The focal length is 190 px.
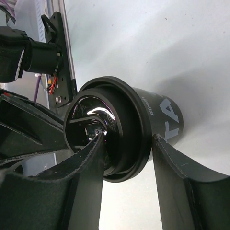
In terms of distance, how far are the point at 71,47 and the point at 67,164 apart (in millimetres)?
344

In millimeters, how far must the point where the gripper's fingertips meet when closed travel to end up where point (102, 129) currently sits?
24

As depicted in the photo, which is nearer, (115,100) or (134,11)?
(115,100)

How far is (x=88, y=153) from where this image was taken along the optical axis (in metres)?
0.10

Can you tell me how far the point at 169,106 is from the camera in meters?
0.19

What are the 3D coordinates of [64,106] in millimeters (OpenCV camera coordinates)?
(-106, -17, 407)

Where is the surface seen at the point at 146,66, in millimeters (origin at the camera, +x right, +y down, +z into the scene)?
(43, -66, 251)

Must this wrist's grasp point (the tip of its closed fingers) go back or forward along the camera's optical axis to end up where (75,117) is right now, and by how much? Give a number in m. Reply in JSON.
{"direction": "forward", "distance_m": 0.024}

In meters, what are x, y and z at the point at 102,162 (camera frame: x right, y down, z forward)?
(-0.008, 0.030, 0.122)

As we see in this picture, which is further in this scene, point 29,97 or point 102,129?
point 29,97

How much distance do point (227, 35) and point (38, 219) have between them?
8.25 inches

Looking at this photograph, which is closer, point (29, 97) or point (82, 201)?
point (82, 201)

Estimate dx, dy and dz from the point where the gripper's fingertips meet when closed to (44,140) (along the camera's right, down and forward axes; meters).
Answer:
(-0.080, 0.007, 0.038)

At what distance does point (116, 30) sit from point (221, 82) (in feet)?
0.59

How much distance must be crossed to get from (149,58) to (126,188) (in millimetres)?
195

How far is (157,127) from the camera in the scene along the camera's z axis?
6.26 inches

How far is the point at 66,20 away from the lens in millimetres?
398

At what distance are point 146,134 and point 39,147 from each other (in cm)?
10.8

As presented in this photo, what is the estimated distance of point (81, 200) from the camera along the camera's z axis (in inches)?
2.80

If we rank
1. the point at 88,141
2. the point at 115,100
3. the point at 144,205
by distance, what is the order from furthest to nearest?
1. the point at 144,205
2. the point at 88,141
3. the point at 115,100

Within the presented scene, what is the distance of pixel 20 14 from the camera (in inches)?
23.43

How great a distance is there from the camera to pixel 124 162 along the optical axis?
0.14 m

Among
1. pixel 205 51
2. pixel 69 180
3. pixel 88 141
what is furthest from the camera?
pixel 205 51

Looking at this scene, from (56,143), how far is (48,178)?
0.12 m

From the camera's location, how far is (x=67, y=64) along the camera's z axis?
394mm

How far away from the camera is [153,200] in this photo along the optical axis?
247 mm

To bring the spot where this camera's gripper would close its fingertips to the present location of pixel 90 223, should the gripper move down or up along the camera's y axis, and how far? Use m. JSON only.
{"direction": "down", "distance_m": 0.032}
